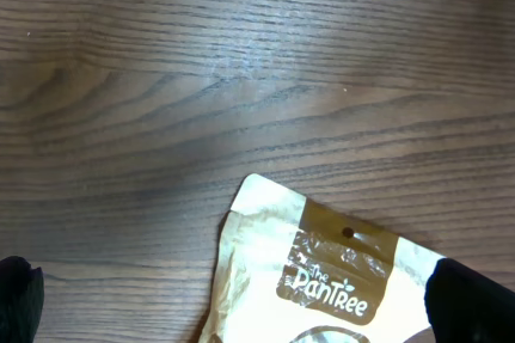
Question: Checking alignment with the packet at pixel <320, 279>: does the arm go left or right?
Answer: Right.

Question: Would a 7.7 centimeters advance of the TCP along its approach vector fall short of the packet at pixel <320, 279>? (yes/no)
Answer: Yes.

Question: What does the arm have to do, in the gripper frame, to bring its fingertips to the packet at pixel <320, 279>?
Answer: 6.4 centimeters right, 11.1 centimeters down and 11.0 centimeters forward.

